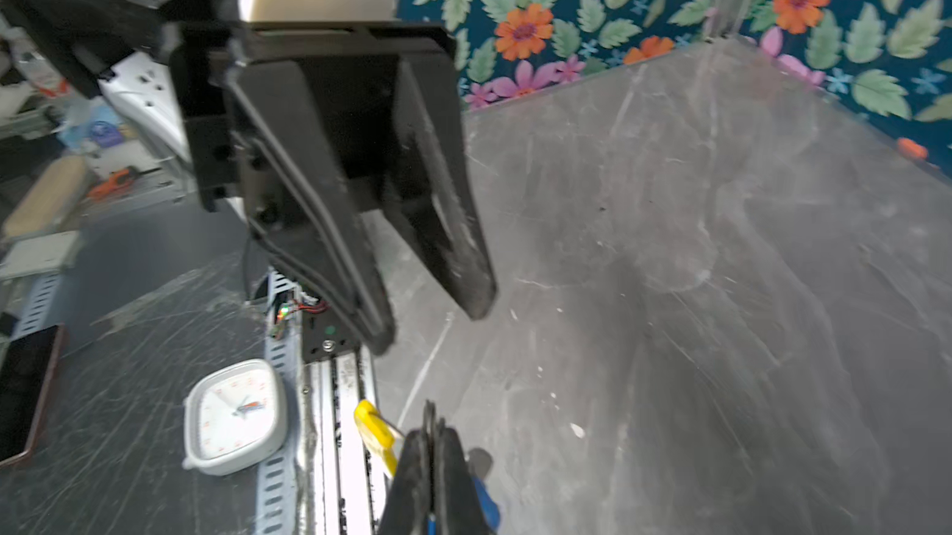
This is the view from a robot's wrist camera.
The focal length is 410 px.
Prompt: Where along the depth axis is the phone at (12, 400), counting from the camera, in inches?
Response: 19.7 inches from the camera.

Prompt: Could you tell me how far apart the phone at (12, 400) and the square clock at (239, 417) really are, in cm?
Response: Roughly 32.7 centimetres.

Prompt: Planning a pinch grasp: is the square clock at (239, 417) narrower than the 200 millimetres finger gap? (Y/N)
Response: Y

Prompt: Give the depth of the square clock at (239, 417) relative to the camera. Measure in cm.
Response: I'd estimate 41.6 centimetres.

